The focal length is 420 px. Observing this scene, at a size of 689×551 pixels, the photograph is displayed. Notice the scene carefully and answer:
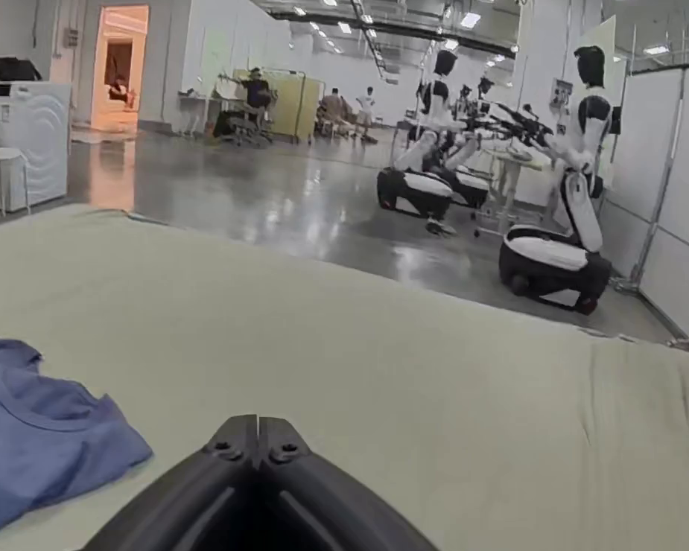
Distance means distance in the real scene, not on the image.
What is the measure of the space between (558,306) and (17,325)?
2631 mm

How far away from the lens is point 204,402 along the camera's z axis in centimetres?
49.7

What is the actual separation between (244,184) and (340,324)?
3607 mm

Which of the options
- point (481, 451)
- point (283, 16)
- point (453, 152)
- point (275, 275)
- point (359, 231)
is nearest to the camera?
point (481, 451)

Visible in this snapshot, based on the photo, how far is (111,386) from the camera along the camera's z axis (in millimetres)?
469

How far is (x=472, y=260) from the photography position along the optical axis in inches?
118.98

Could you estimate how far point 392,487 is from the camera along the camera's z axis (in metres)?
0.441

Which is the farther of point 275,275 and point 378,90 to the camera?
point 378,90

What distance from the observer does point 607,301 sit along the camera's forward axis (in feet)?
9.004

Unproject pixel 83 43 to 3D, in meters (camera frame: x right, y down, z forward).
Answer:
(-4.605, -4.270, 5.904)

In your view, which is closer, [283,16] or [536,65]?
[536,65]

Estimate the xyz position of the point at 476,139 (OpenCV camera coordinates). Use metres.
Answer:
(1.591, -1.540, 4.714)

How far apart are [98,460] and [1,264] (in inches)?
22.68

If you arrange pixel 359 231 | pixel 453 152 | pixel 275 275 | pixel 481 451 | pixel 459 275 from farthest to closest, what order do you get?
pixel 453 152 → pixel 359 231 → pixel 459 275 → pixel 275 275 → pixel 481 451

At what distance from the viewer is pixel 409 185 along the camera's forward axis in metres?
3.743

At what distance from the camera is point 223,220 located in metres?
2.904

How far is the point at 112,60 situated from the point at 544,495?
842.2 cm

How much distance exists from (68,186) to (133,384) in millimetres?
3263

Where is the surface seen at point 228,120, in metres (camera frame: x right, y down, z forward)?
(-1.848, -2.556, 6.454)

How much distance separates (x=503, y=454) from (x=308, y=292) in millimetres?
499

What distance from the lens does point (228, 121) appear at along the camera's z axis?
21.201 feet

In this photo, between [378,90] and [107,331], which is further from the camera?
[378,90]

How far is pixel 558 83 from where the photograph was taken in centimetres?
498.9
